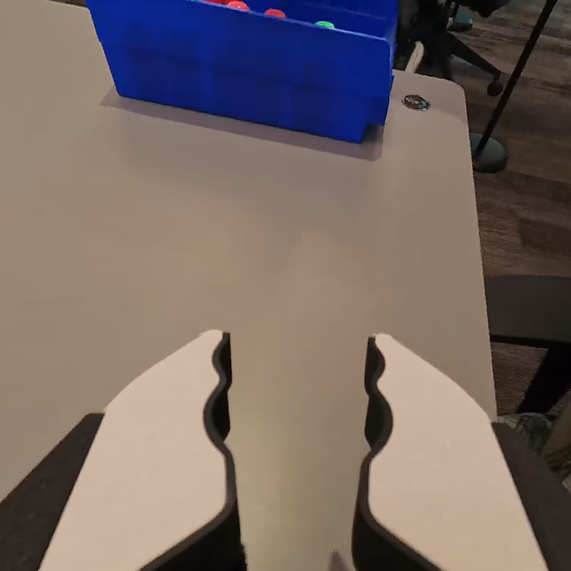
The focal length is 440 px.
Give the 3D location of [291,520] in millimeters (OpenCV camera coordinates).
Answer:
(3, 137, 232)

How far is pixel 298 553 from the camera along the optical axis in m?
0.22

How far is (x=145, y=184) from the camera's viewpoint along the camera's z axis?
1.402ft

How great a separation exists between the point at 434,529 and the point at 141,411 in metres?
0.06

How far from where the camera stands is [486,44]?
105.46 inches

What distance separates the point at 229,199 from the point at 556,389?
1.386ft

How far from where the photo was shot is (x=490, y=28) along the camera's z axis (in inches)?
111.98

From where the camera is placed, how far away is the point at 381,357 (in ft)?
0.37

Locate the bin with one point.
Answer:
(242, 74)

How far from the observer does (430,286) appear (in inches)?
14.57

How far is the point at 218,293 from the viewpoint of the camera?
0.34 meters

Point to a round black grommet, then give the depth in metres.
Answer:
[416, 103], 0.577 metres

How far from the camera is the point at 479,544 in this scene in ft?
0.20

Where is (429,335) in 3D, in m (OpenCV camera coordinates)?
(0.112, 0.042, 0.334)

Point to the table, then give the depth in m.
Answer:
(5,243), 0.362 m
